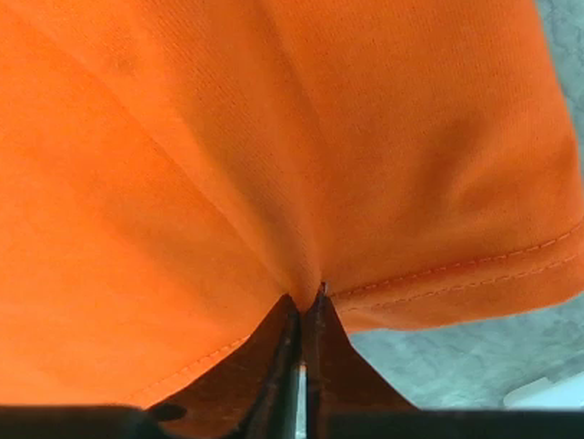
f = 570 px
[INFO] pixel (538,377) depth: 8.2 inches
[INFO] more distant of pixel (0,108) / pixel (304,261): pixel (304,261)
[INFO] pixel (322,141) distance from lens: 4.6 inches
